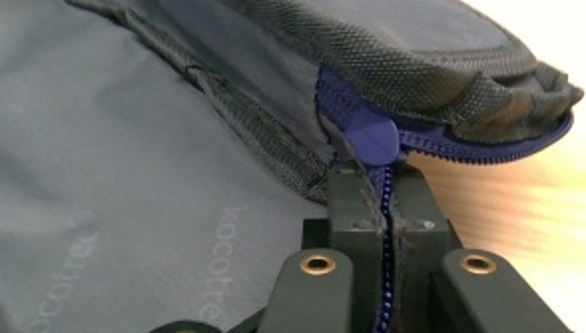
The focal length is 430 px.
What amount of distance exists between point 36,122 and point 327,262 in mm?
193

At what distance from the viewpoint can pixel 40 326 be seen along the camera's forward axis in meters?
0.15

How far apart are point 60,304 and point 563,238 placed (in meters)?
0.17

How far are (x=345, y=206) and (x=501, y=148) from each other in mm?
42

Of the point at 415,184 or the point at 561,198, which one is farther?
the point at 561,198

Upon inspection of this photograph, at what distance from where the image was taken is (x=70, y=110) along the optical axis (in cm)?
21.7

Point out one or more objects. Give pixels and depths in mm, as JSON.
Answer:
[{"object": "purple slider", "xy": [373, 142], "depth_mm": 97}]

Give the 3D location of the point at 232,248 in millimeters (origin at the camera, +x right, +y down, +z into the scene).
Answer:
(-22, 30, 164)

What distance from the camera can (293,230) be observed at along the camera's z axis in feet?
0.53

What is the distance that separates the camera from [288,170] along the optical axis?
0.564ft

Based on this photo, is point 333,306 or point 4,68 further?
point 4,68

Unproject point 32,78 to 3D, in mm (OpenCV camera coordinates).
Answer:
(-132, -45, 234)

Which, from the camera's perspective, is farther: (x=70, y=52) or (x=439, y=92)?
(x=70, y=52)

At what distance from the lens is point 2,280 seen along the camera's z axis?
6.48 inches

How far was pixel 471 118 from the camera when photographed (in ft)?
0.29

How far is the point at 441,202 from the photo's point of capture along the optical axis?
160 millimetres

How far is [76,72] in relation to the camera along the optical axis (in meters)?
0.23

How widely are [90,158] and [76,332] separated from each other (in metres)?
0.08
